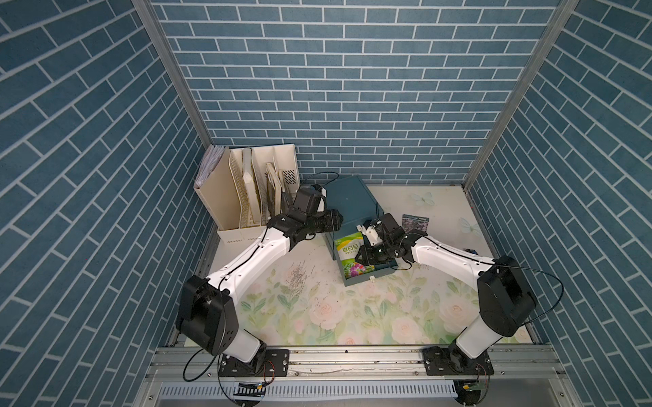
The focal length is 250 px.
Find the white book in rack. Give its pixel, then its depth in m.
(248, 176), 0.889 m
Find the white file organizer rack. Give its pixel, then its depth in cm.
(269, 177), 97.1 cm
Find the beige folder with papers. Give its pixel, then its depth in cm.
(216, 180), 84.7 cm
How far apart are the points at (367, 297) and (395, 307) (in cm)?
9.9
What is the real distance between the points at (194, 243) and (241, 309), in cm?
33.3
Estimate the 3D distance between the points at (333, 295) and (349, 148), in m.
0.621
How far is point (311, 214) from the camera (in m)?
0.652
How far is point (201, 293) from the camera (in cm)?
46.8
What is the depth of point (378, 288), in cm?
91.1
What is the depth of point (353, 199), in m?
0.883
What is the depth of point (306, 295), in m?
0.890
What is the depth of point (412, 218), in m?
1.101
